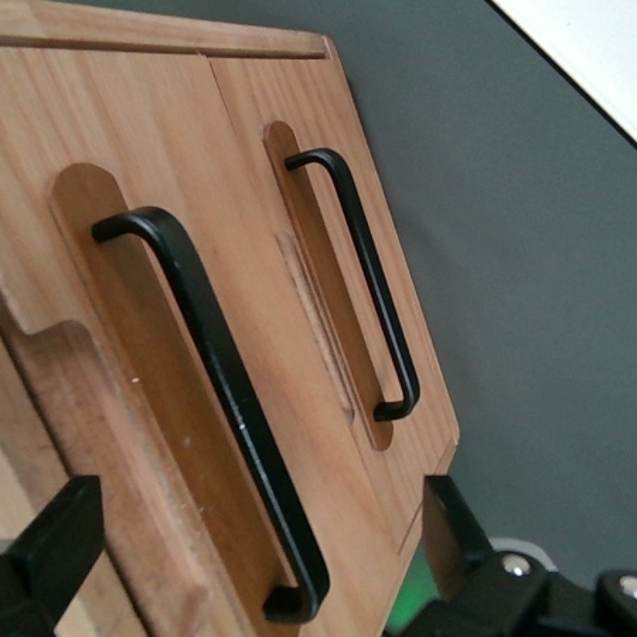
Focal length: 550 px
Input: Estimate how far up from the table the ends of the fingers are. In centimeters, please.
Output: approx. 30.5 cm
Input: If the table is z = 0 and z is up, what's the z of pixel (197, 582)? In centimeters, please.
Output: approx. 29.9 cm
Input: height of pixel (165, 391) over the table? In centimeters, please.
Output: approx. 28.1 cm
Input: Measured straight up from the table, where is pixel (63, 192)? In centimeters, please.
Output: approx. 28.5 cm
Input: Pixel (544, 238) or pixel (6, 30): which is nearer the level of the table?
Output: pixel (544, 238)
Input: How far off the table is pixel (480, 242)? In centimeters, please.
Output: approx. 0.0 cm
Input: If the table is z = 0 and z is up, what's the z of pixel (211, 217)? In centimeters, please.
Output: approx. 21.0 cm
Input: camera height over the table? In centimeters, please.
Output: approx. 40.5 cm
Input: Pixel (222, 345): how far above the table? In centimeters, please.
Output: approx. 27.5 cm
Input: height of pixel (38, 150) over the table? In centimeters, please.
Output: approx. 28.5 cm
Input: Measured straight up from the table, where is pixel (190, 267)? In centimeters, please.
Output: approx. 27.5 cm
